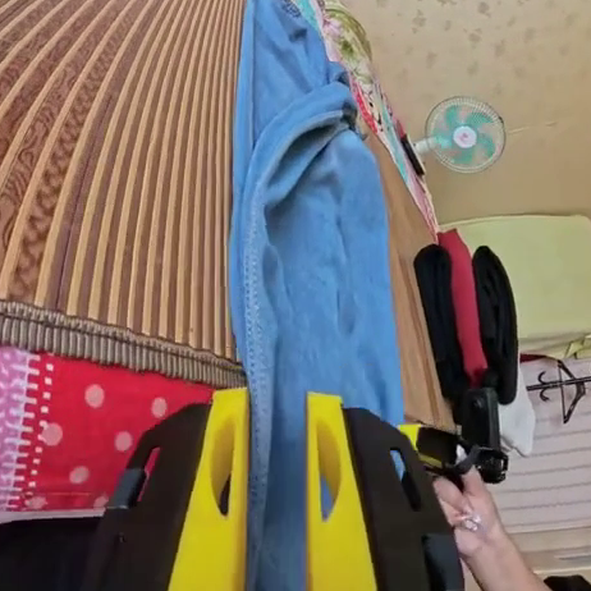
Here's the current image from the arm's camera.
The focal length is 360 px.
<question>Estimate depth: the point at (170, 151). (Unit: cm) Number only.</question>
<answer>22.3</answer>
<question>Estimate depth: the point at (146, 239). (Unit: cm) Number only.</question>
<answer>18.2</answer>
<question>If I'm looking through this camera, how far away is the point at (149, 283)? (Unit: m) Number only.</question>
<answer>0.174</answer>
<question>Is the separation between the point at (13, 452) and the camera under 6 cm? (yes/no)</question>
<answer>No</answer>
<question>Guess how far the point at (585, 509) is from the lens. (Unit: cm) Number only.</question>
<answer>190.3</answer>
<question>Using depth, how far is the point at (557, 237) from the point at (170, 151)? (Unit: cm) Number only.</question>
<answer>294.5</answer>
